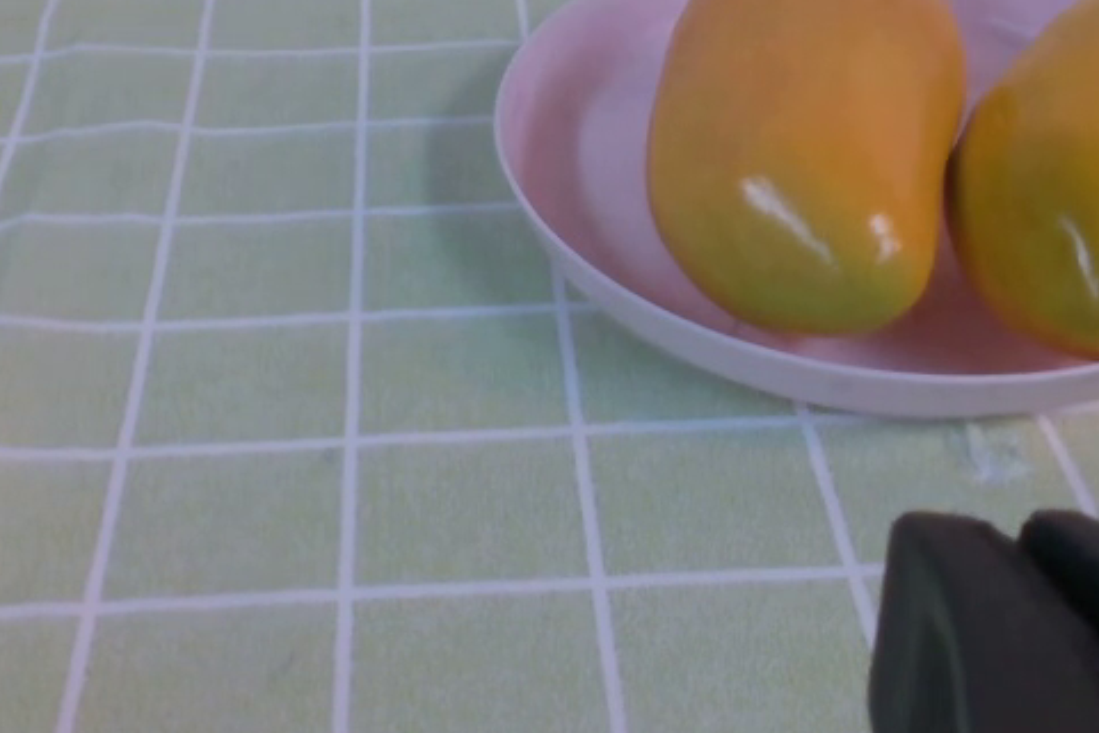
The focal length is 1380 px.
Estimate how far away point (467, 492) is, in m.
0.28
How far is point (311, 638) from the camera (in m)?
0.25
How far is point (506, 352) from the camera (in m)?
0.31
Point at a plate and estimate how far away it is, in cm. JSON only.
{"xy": [576, 90], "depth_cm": 37.6}
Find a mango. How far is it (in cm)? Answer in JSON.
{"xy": [809, 90], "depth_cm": 27.9}
